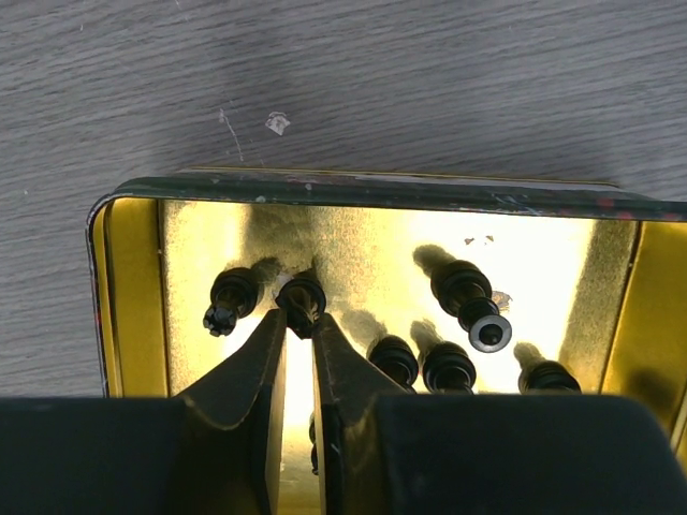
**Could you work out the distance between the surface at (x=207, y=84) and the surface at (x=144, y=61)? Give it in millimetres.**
23 mm

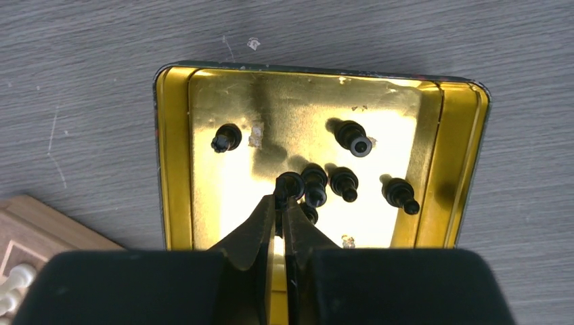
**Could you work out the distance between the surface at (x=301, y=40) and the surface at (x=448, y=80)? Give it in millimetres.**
93 mm

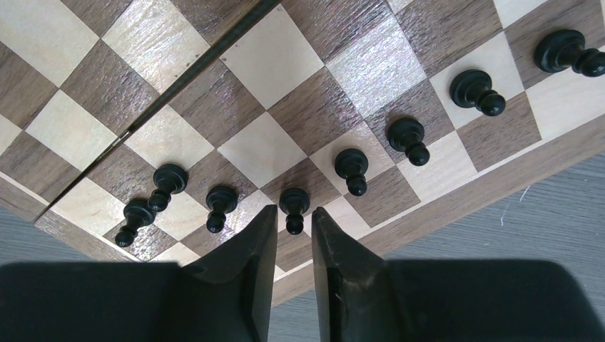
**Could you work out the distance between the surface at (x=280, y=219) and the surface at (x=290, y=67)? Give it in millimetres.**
81 mm

